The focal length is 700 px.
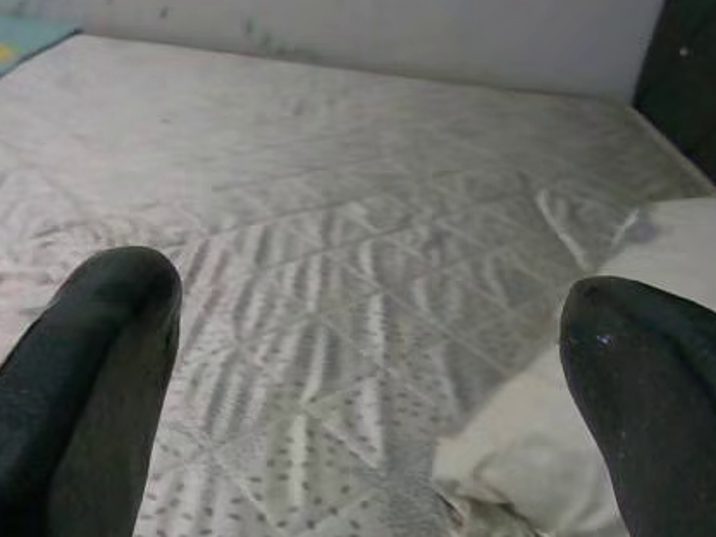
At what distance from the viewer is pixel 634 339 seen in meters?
0.085

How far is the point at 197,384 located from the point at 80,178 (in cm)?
42.3

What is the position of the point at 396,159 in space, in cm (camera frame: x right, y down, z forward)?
(5.9, -16.8, 107.3)

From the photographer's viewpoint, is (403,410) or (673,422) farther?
(403,410)

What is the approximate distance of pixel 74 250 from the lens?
740mm

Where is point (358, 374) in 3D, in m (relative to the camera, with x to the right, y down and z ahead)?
(0.000, 0.096, 0.636)

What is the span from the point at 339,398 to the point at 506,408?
16.2 cm

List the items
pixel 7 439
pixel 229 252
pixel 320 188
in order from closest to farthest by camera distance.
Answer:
pixel 7 439
pixel 229 252
pixel 320 188

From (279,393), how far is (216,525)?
0.466 feet

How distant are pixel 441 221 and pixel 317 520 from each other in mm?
506

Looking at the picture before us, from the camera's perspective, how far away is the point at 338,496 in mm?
516

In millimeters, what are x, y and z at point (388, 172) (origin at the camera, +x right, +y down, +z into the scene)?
(44, -140, 1024)

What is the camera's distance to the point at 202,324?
66.4cm

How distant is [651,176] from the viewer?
115.5cm

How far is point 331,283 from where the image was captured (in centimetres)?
75.7

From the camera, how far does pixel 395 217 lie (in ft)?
2.985

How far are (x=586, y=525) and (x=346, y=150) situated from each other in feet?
2.409

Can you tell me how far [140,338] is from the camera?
84 mm

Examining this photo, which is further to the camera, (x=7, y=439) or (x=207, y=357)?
(x=207, y=357)

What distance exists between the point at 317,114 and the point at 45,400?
1.168 m

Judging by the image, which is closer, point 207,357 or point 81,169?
point 207,357

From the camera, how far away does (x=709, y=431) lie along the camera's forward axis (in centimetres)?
7.0

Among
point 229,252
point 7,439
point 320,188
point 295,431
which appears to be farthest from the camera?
point 320,188
